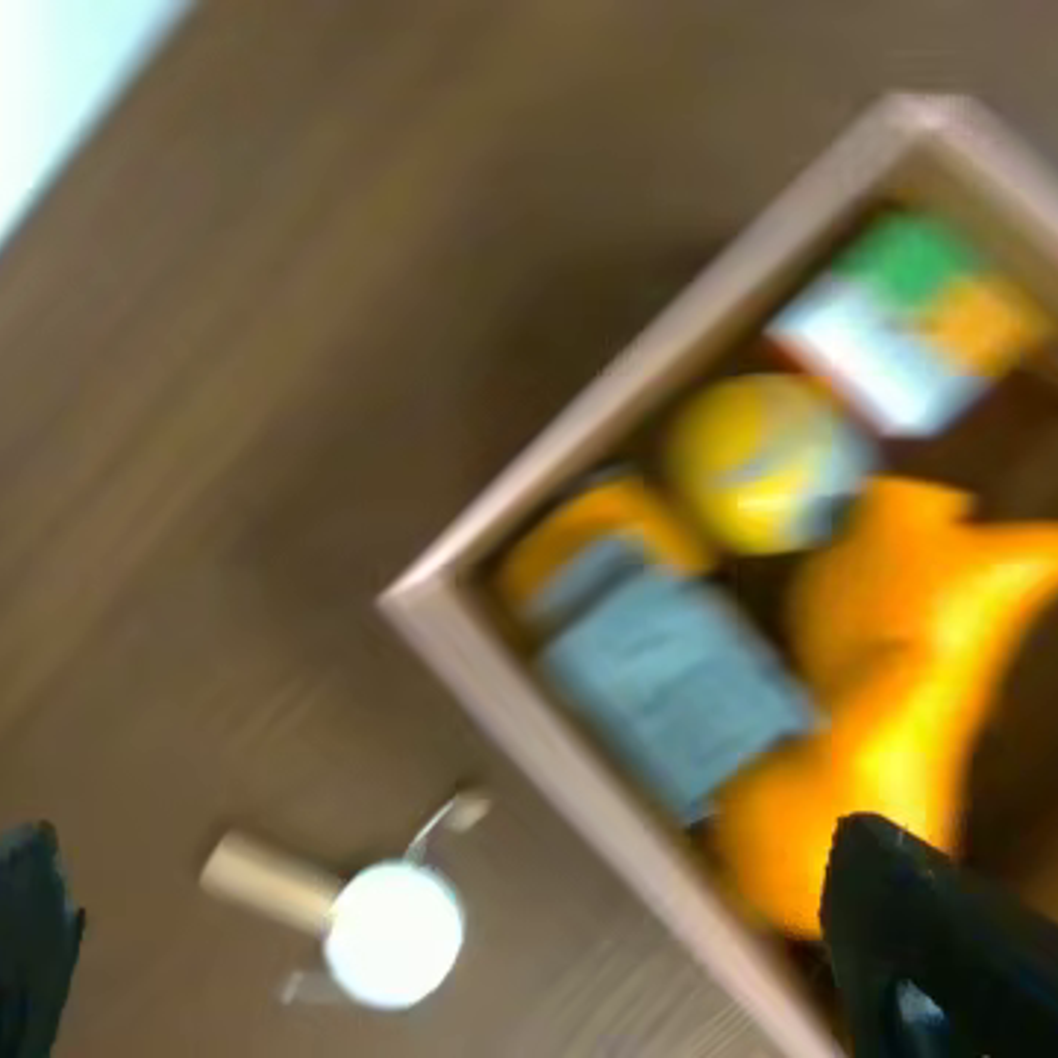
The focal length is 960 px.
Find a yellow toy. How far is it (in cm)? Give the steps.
Position in the image: (921, 598)
Edges: (749, 903), (1001, 523)
Size in pixels = sqrt((1001 - 749)**2 + (903 - 523)**2) = 456 px
Physical size ~ 13.0 cm
Distance from the camera = focal length * physical size / size in pixels = 960 * 13.0 / 456 = 27.4 cm
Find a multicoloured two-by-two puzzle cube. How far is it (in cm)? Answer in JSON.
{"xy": [909, 324], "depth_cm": 27.6}
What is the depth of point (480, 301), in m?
0.36
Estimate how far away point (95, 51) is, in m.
0.39
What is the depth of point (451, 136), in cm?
36.4
